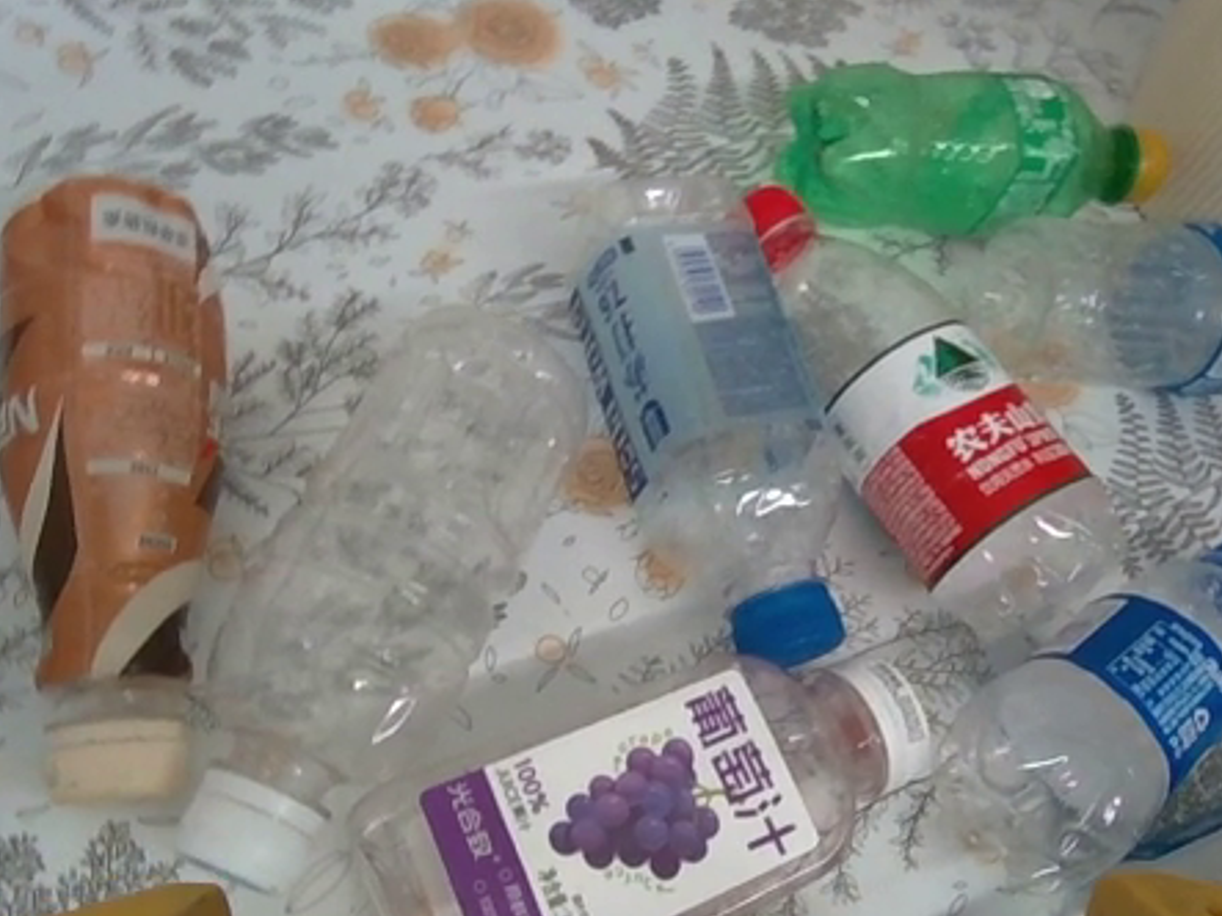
Input: Tap the red label at 983,459 on its side nearest the purple label at 492,884. Does it scoot right or left as the camera sees it?
Output: Right
Input: If this photo were rotated 180 degrees, which would then sit nearer the bottom edge, the green bottle at 953,153 or the white cap at 246,831?
Output: The green bottle
Input: Would the white cap at 246,831 need a longer hook than the green bottle at 953,153 to pull it in to the camera?
Output: No
Input: Of the two sideways gaps around the red label at 983,459, is the gap to the left border the smaller one?
Output: No
Input: If a photographer sorted just the green bottle at 953,153 and the purple label at 492,884 into near and far layers, would the purple label at 492,884 go in the background or the foreground?
Output: The foreground
Input: If a robot planned a grasp for the purple label at 492,884 assuming it was the size of the green bottle at 953,153, would it overestimate or underestimate the object's width?
Output: Overestimate
